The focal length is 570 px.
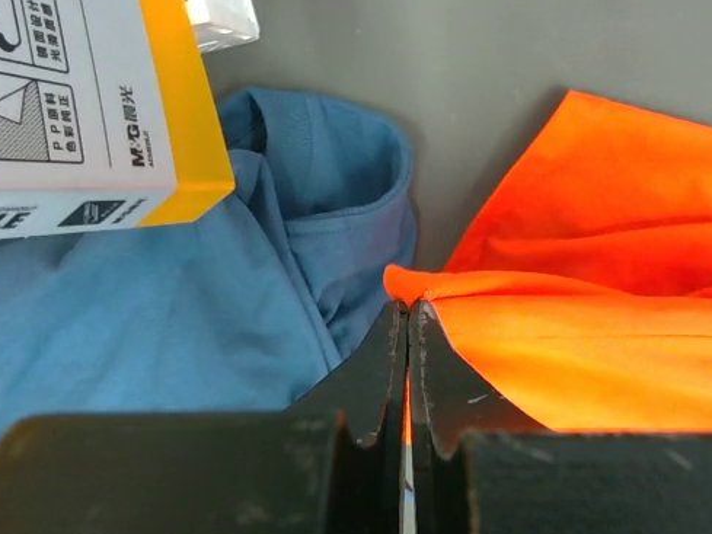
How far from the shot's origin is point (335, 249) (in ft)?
0.780

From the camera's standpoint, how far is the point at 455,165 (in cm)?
26.1

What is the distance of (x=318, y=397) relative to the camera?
0.086 m

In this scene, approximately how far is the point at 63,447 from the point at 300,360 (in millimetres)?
226

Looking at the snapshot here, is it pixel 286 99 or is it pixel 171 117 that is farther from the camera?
pixel 286 99

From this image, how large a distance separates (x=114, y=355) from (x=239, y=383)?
2.26 inches

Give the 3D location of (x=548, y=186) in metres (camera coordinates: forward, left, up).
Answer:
(0.260, -0.090, 0.038)

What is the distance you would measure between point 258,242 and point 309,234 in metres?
0.021

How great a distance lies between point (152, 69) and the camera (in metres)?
0.137

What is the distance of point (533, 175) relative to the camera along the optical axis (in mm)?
259

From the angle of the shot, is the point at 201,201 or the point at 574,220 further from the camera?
the point at 574,220

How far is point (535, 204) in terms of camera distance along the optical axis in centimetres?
26.2

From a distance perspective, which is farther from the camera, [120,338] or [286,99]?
[120,338]

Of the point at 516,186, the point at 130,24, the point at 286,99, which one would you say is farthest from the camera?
the point at 516,186

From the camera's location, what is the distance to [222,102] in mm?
243

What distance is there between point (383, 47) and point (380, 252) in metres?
0.090

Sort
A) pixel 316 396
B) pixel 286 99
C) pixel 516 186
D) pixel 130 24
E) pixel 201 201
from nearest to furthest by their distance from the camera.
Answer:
pixel 316 396, pixel 130 24, pixel 201 201, pixel 286 99, pixel 516 186

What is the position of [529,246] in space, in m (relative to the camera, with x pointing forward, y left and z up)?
(0.264, -0.082, 0.010)

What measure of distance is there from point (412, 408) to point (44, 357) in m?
0.232

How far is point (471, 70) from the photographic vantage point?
0.247 metres

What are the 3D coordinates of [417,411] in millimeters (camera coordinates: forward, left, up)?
(80, -9, -20)

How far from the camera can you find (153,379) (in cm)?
27.0

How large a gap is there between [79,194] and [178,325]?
0.496ft
